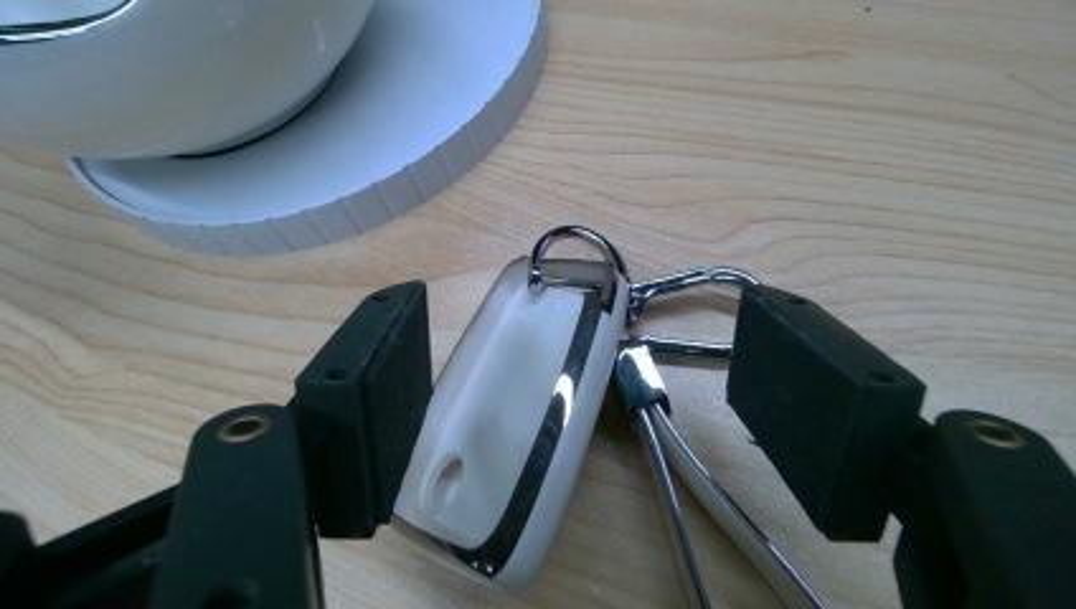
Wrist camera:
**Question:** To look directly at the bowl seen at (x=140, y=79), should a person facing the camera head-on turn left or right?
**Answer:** Right.

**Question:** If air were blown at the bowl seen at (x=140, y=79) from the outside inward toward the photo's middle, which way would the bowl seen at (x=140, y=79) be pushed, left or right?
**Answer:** Right.

